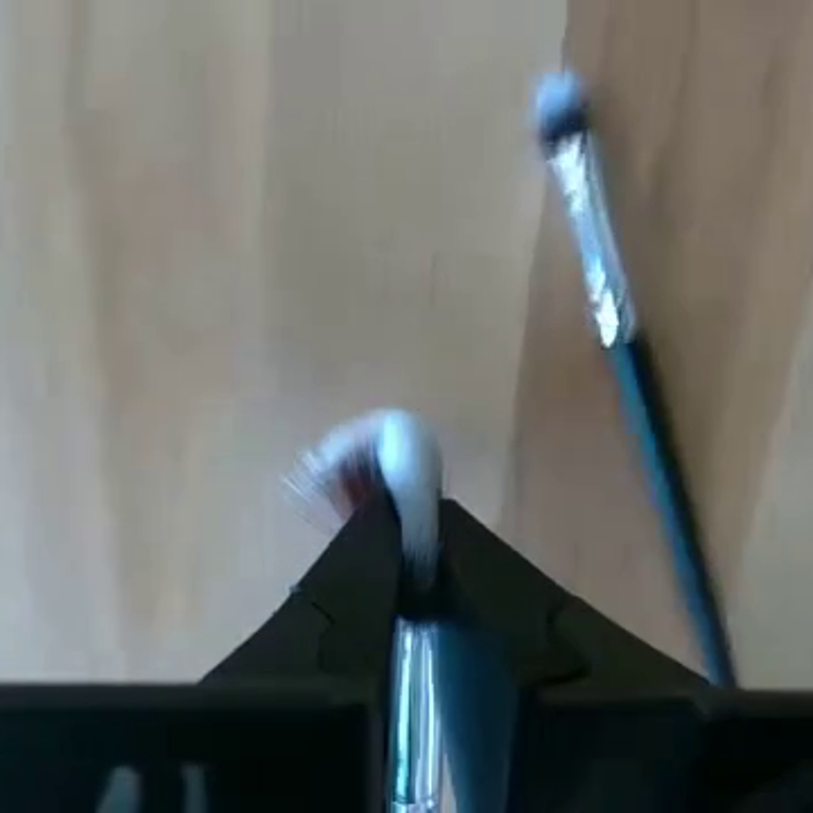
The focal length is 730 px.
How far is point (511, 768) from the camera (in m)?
0.065
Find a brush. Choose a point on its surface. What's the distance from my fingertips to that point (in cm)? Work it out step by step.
Where the fingertips would meet: pixel (421, 541), depth: about 11.0 cm
Brush: pixel (561, 102), depth: about 10.7 cm
Forward = object depth - fingertip depth = 10.7 - 11.0 = -0.3 cm
Right of the fingertips: about 2.1 cm
Down from the fingertips: about -6.5 cm
Distance = sqrt(forward^2 + right^2 + down^2) = sqrt((-0.3)^2 + 2.1^2 + (-6.5)^2) = 6.8 cm
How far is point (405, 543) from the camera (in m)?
0.090
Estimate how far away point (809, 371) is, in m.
0.118
